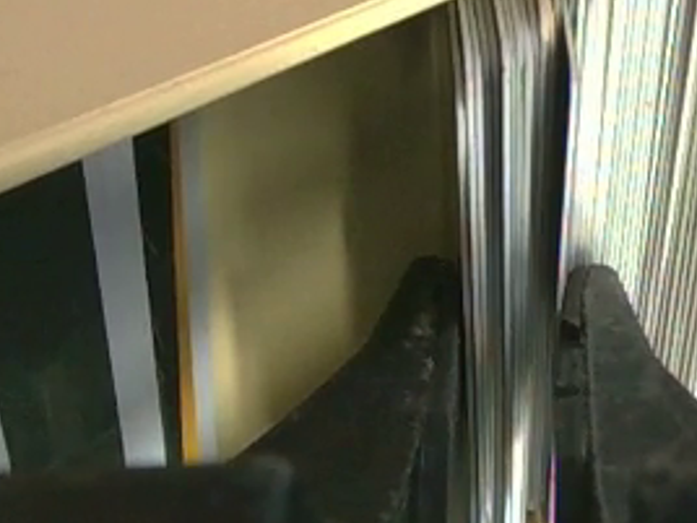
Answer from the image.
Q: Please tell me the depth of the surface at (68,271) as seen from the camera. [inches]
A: About 5.1 inches.
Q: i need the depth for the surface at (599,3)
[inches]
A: The surface at (599,3) sits about 4.7 inches away.
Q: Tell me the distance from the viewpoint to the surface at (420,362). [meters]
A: Approximately 0.105 meters.
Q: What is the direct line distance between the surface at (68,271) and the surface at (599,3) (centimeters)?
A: Best guess: 6.5 centimeters.
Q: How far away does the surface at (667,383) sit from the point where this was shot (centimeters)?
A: Somewhere near 9.6 centimeters.
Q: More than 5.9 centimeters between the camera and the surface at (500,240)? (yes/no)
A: Yes
